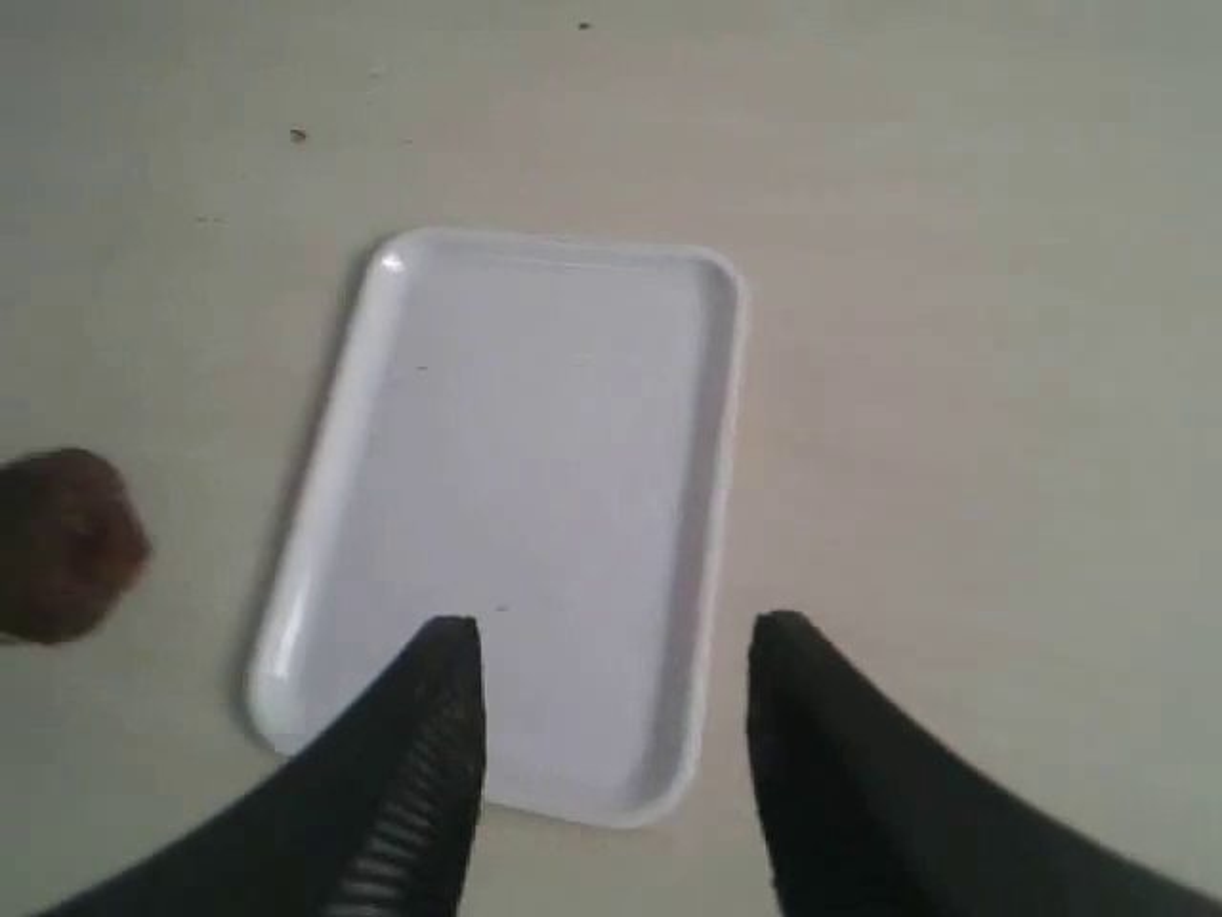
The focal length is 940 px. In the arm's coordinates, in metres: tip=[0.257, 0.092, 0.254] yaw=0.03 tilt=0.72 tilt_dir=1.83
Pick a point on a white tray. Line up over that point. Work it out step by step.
White tray: at (520, 467)
Spot straight below the gripper: (727, 733)
Error right in the image: about -0.093 m
Error up in the image: about 0.116 m
Image right, in the arm's axes = (cos(yaw), sin(yaw)) = (cos(0.03), sin(0.03)) = (1.000, 0.030)
Image up, in the arm's axes = (-sin(yaw), cos(yaw)) = (-0.030, 1.000)
Move = error right * image right + error up * image up = -0.093 * (1.000, 0.030) + 0.116 * (-0.030, 1.000) = (-0.096, 0.113) m
Target = tip + move = (0.257, 0.092) + (-0.096, 0.113) = (0.161, 0.205) m
Distance to move = sqrt((-0.096)^2 + 0.113^2) = 0.148 m
Lined up before the move (within 0.02 m)? 0.148 >= 0.02, so no
